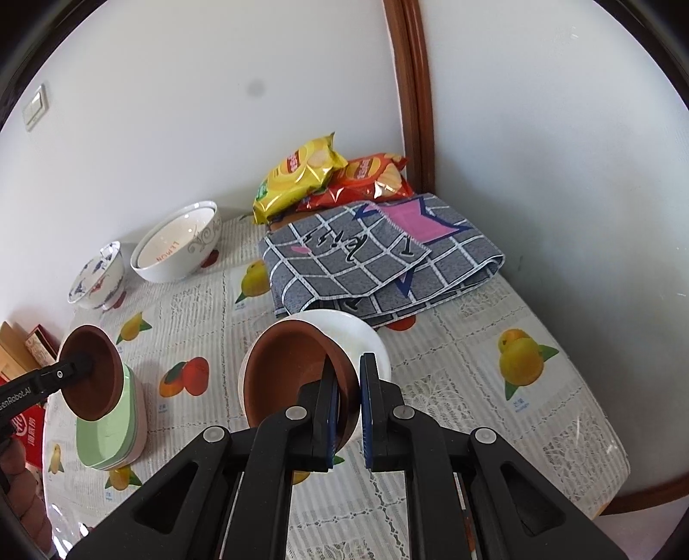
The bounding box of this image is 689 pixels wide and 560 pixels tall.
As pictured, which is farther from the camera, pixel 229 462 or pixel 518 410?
pixel 518 410

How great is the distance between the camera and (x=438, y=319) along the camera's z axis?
0.28 m

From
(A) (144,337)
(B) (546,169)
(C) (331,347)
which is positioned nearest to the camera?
(C) (331,347)

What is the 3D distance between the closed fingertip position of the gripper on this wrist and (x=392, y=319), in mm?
155

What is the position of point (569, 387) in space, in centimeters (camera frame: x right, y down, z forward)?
(22.3, 9.6, 18.8)

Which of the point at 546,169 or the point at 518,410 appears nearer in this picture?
the point at 518,410

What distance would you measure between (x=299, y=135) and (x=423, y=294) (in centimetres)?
42.1

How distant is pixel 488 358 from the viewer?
0.771 ft

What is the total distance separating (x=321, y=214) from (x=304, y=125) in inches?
10.14

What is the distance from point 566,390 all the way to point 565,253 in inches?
8.42

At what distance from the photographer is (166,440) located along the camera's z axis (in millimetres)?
211

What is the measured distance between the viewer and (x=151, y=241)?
0.42 metres

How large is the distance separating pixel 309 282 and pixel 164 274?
0.903 feet

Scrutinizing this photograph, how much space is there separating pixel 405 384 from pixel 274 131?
50.5cm

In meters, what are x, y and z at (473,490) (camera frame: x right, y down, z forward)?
(0.033, 0.052, 0.050)

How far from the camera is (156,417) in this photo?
231 mm

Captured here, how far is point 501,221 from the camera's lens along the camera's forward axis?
411 mm

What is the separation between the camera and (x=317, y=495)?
174 millimetres

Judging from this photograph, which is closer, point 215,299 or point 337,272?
point 337,272

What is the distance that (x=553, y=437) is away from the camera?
163 mm

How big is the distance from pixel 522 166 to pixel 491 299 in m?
0.23

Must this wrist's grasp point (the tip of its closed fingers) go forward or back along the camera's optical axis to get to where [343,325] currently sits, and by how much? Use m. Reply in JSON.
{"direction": "forward", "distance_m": 0.096}

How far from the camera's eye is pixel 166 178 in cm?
41.4

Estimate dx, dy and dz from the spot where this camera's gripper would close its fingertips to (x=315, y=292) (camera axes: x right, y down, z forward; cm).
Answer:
(-3.4, -3.7, 11.6)

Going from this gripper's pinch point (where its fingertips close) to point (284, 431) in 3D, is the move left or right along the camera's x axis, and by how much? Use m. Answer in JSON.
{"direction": "left", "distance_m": 0.020}

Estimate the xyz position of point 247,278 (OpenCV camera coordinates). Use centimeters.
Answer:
(-14.8, -2.2, 36.1)

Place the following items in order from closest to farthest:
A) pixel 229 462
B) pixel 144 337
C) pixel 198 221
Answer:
pixel 229 462, pixel 144 337, pixel 198 221
